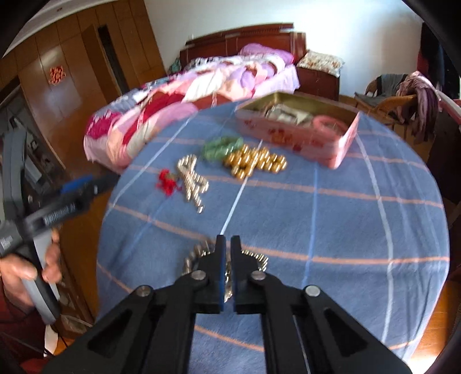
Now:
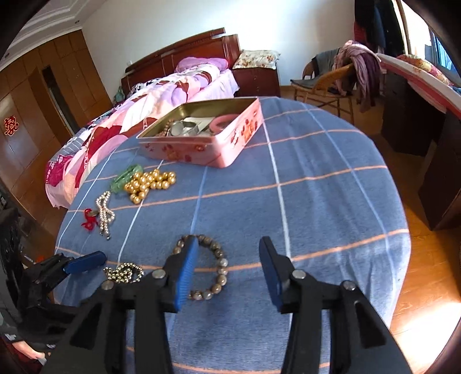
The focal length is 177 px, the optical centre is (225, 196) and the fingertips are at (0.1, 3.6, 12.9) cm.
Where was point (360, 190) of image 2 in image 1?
[428, 220]
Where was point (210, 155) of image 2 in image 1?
[327, 153]
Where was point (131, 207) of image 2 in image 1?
[230, 182]
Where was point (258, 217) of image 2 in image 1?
[369, 221]
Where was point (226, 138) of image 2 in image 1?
[343, 143]
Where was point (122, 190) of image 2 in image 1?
[220, 160]
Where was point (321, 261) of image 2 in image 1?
[407, 266]
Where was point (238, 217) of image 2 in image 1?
[353, 217]
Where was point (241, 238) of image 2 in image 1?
[359, 236]
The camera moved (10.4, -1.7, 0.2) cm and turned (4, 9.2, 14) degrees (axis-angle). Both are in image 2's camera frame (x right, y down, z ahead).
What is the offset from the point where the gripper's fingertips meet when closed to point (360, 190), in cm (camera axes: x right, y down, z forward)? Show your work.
Same point in image 1: (428, 220)
Lens distortion: too large to triangulate
Depth ≈ 14.3 cm
Right of the camera ≈ 14.0 cm
Down from the camera ≈ -0.6 cm
Offset = (right, down, depth) - fingertips = (14.0, -0.6, 14.3) - (0.1, 3.6, 12.9) = (13.9, -4.2, 1.4) cm
Between the fingers? no
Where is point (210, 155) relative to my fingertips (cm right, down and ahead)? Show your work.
Same point in image 1: (327, 153)
Lens distortion: too large to triangulate
Depth ≈ 22.8 cm
Right of the camera = (x - centre x) * depth / focal length = (210 - 225) * 22.8 / 177 = -1.9 cm
Down from the camera = (y - centre y) * depth / focal length = (155 - 196) * 22.8 / 177 = -5.3 cm
Offset = (right, down, depth) - fingertips = (-1.9, -5.3, 22.8) - (0.1, 3.6, 12.9) = (-2.0, -8.9, 9.9) cm
Between the fingers? no
